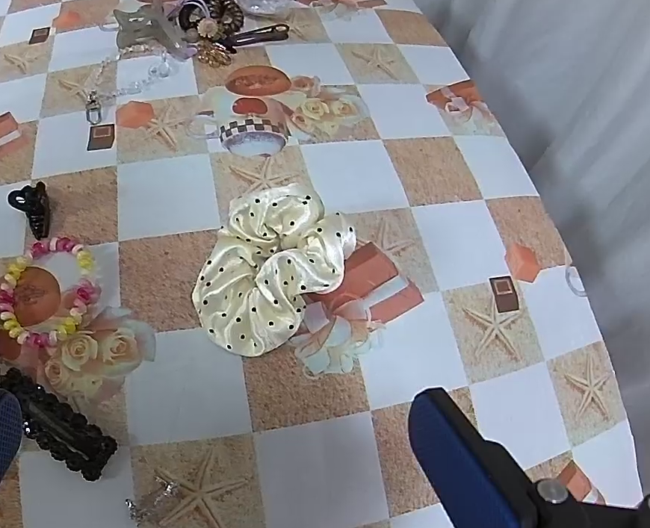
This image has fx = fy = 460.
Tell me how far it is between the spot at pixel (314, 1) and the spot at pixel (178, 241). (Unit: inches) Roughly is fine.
12
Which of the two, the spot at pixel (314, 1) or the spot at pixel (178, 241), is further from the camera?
spot at pixel (314, 1)
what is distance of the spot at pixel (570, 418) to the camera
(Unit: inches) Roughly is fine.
10
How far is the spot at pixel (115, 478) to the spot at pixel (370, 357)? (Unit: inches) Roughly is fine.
6
